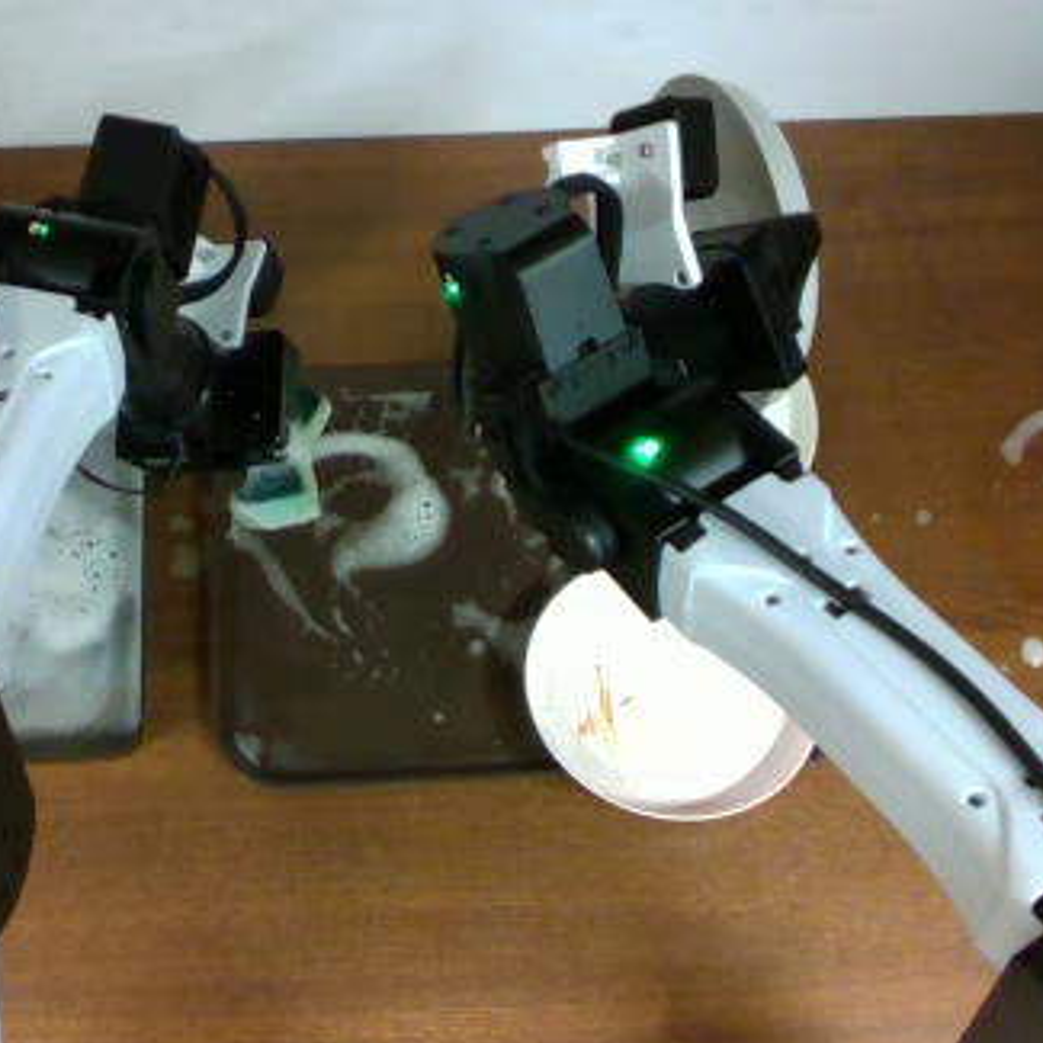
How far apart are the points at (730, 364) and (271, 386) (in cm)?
24.5
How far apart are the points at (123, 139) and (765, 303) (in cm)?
30.5
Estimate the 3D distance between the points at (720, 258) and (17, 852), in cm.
37.8
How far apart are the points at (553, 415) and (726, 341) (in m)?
0.115
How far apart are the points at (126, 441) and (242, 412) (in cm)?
7.1
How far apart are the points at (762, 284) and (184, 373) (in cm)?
28.2
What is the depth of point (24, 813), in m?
0.554
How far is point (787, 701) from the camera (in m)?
0.520
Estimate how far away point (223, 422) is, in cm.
77.1
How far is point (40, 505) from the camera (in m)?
0.576
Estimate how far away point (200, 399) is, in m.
0.747
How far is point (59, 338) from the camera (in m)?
0.584
